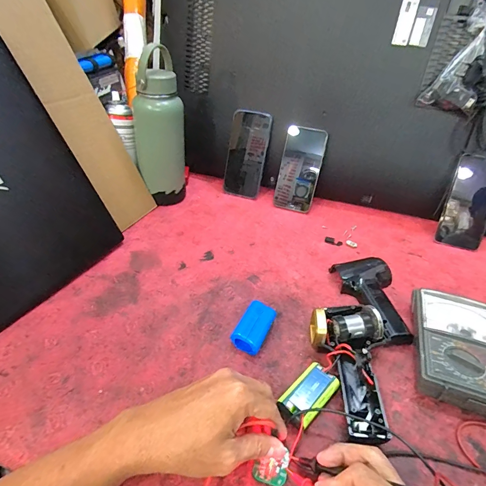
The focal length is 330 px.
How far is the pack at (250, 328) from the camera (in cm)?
40.7
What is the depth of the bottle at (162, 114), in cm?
60.0
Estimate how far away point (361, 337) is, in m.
0.40
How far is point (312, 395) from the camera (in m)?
0.34
